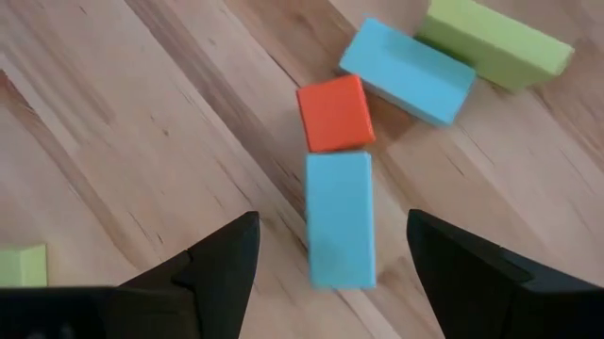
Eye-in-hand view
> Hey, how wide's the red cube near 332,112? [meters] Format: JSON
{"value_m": 0.030}
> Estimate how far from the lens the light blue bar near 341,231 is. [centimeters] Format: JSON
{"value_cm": 13.4}
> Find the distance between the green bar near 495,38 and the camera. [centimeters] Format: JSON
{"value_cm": 12.9}
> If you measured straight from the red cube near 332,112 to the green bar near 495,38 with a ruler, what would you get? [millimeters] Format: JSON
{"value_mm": 76}
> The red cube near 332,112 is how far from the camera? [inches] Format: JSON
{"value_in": 5.5}
